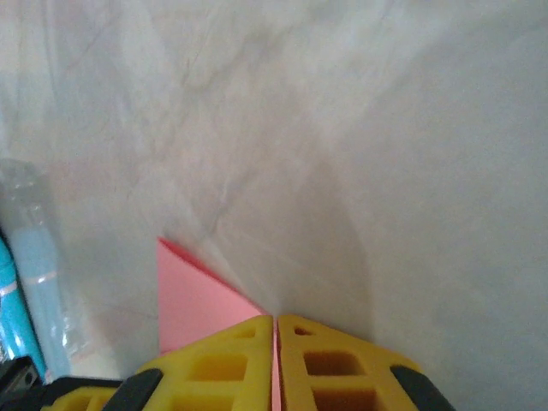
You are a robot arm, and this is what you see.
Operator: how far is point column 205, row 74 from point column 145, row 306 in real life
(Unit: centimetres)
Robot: 11.6 centimetres.
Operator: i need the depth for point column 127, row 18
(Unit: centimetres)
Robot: 11.2 centimetres.
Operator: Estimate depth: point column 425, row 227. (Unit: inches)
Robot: 2.4 inches.
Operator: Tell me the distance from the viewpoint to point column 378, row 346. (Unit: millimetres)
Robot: 75 millimetres.
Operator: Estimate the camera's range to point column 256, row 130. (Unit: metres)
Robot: 0.084 metres.
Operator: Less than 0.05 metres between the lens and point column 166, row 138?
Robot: No.
